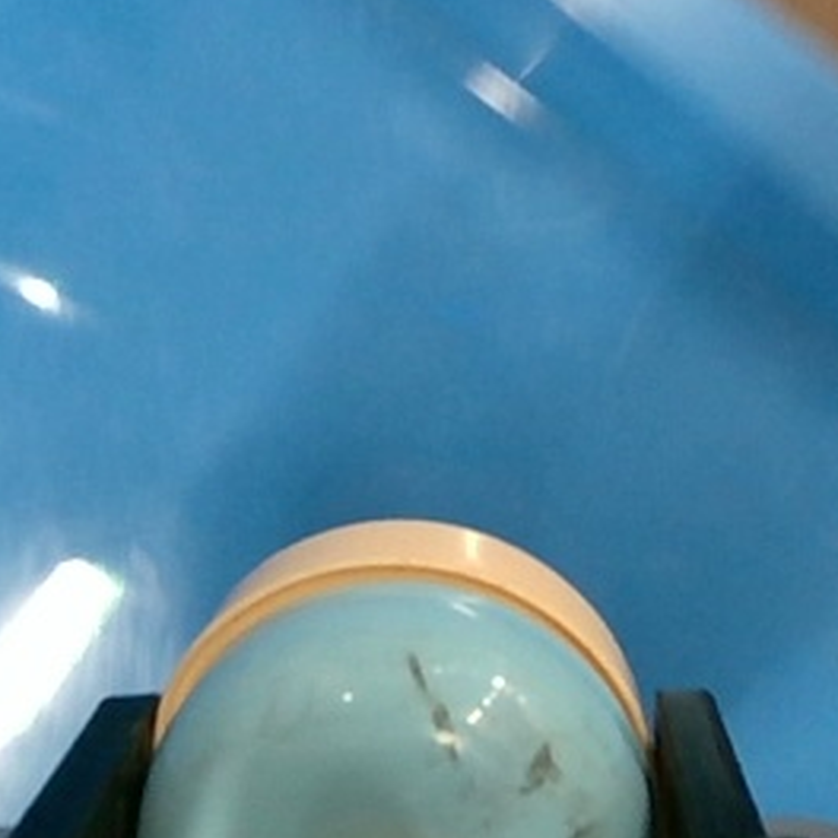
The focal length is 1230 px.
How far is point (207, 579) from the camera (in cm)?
18.3
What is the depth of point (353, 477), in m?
0.18
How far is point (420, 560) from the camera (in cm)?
14.4
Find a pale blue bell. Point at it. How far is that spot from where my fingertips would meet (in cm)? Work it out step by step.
Where the fingertips would meet: at (405, 744), depth ≈ 16.4 cm
Pale blue bell: at (407, 817), depth ≈ 12.3 cm
Ahead = object depth − fingertip depth = 12.3 − 16.4 = -4.1 cm
Right of the fingertips ≈ 0.3 cm
Down from the fingertips ≈ -0.7 cm
Distance = √(ahead² + right² + down²) = √((-4.1)² + 0.3² + (-0.7)²) = 4.2 cm
